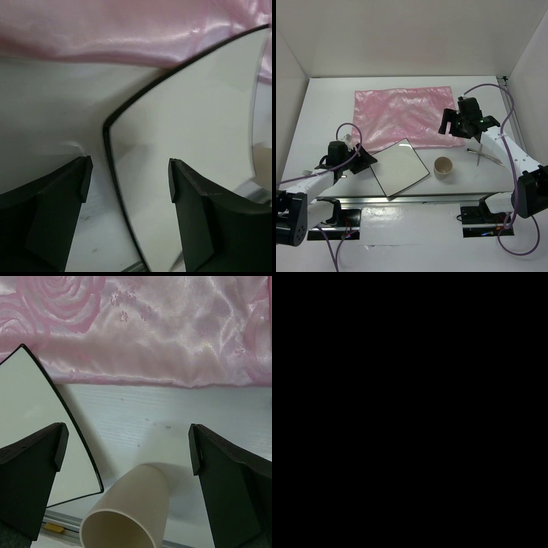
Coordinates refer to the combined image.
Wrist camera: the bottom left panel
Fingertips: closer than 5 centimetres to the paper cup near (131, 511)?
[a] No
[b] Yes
[a]
